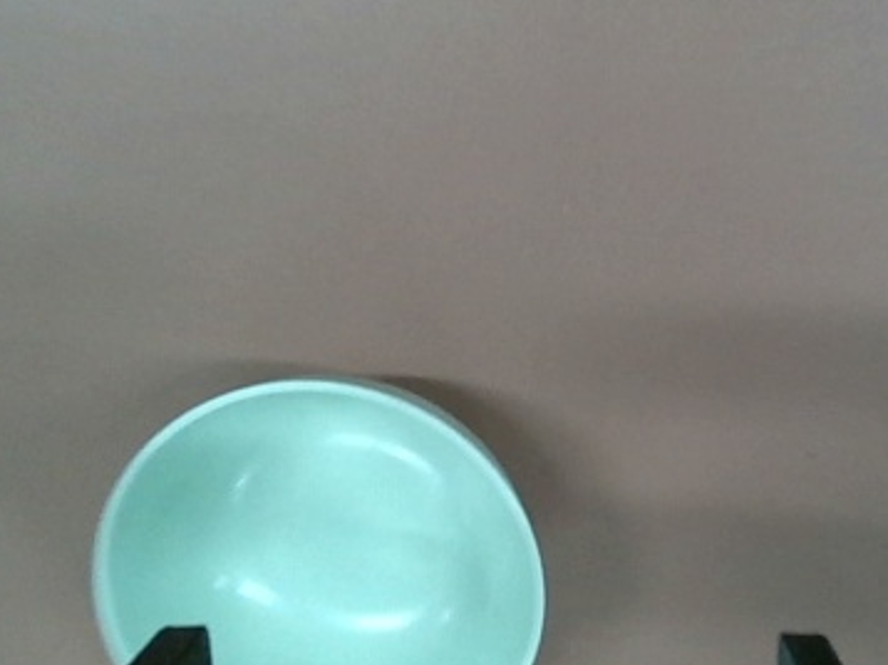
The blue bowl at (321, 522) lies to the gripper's left.
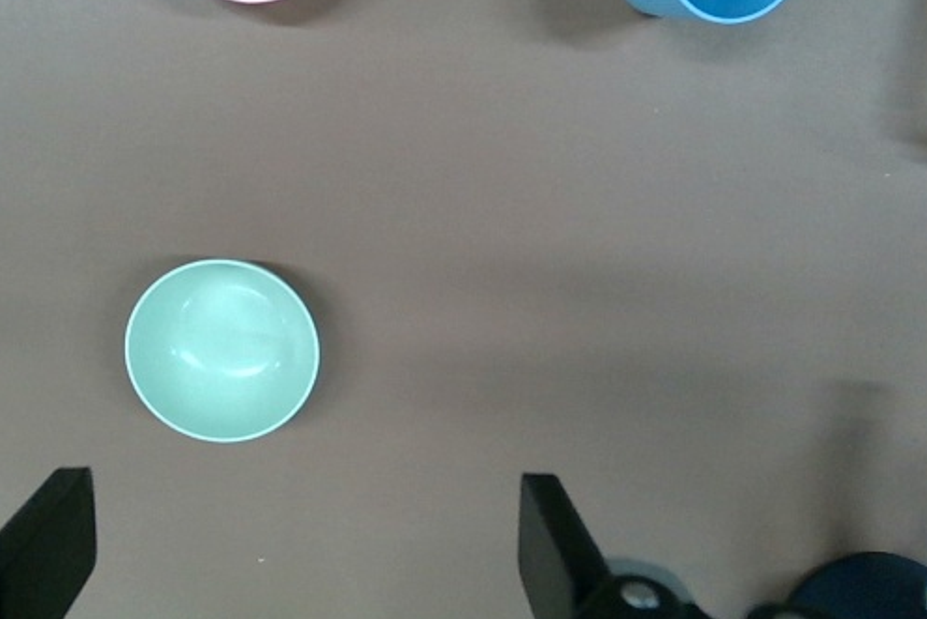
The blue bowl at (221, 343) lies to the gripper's left.
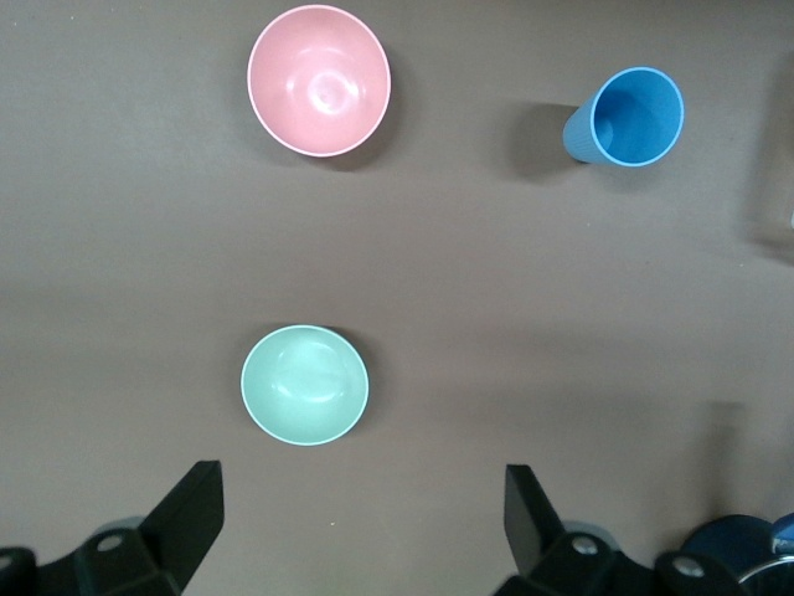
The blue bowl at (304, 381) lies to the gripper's left.
